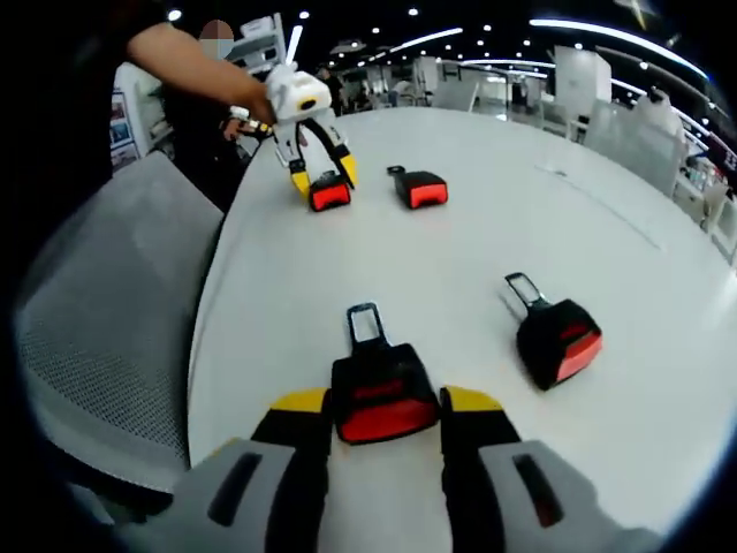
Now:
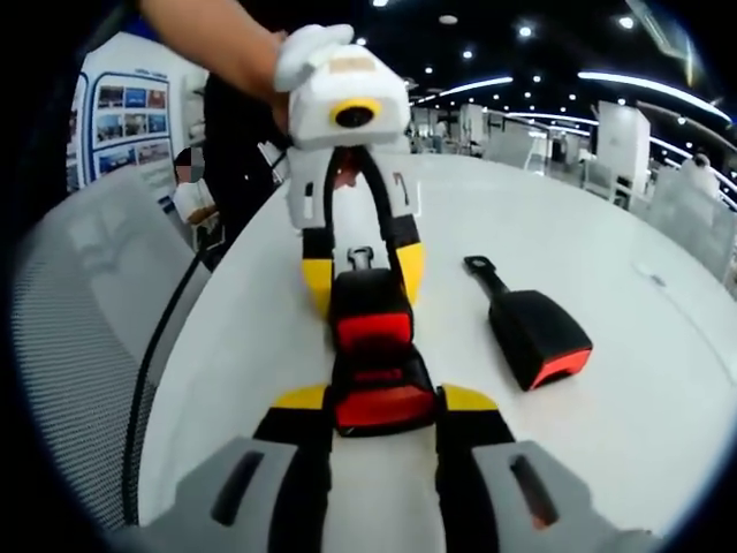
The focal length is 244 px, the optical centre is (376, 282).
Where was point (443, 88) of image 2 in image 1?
[393, 44]
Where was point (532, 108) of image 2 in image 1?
[487, 55]
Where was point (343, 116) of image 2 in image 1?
[304, 105]
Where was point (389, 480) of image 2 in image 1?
[342, 246]
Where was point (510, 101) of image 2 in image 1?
[464, 50]
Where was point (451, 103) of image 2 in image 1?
[403, 57]
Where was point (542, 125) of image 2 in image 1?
[500, 70]
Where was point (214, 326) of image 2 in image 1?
[241, 229]
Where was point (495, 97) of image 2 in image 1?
[447, 47]
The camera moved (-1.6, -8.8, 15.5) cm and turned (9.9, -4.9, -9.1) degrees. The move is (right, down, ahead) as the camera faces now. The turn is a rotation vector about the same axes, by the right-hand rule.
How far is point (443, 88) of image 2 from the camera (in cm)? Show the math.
Same point in image 1: (393, 44)
Lens distortion: too large to triangulate
Estimated depth ≈ 431.3 cm
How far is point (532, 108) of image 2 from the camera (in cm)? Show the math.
Same point in image 1: (487, 55)
Lens distortion: too large to triangulate
Estimated depth ≈ 380.4 cm
